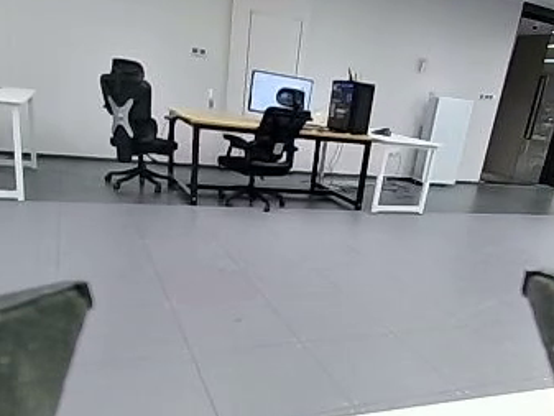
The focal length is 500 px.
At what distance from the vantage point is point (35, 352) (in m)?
0.077

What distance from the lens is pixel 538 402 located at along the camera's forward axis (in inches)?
24.10

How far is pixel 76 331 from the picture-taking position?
9.2 centimetres

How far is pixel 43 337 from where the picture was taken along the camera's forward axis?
0.079m
